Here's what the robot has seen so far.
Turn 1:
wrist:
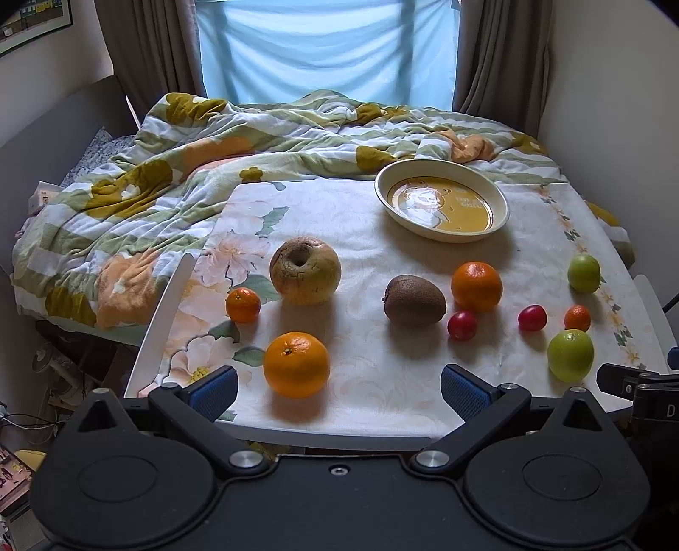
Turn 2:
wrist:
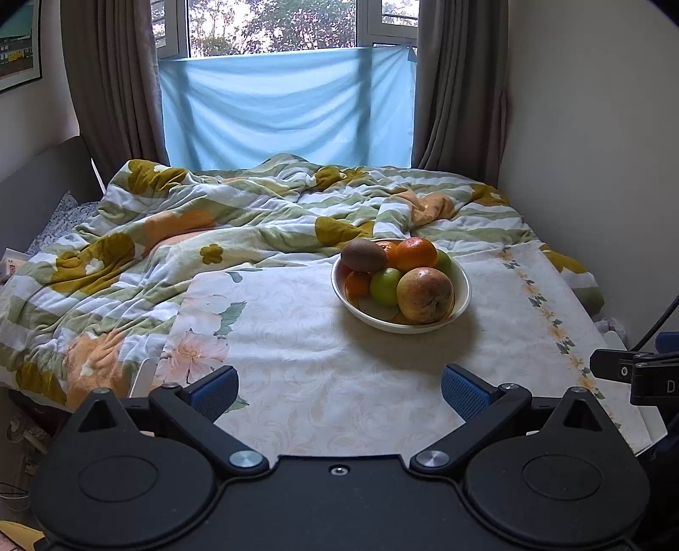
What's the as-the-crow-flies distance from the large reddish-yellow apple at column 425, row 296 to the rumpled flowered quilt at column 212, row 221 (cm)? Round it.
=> Roughly 79 centimetres
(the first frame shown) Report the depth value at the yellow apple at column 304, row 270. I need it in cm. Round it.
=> Roughly 29 centimetres
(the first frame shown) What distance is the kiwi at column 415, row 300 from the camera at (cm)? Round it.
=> Roughly 29 centimetres
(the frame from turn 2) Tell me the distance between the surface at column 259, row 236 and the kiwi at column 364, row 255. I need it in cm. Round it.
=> Roughly 52 centimetres
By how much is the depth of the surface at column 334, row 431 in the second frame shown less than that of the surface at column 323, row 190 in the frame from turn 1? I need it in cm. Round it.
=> 17 centimetres
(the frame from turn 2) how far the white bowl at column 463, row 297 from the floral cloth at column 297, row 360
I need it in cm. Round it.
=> Roughly 23 centimetres
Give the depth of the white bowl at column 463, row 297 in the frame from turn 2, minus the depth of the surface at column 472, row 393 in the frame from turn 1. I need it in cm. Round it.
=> 30 centimetres
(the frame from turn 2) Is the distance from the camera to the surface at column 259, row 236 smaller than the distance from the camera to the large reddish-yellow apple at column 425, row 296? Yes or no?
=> No
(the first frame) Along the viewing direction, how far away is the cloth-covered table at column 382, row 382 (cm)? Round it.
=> Roughly 28 centimetres
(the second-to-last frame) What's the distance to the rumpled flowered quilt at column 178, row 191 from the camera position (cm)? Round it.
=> Roughly 84 centimetres
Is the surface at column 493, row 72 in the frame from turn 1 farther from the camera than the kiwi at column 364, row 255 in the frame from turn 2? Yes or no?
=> Yes
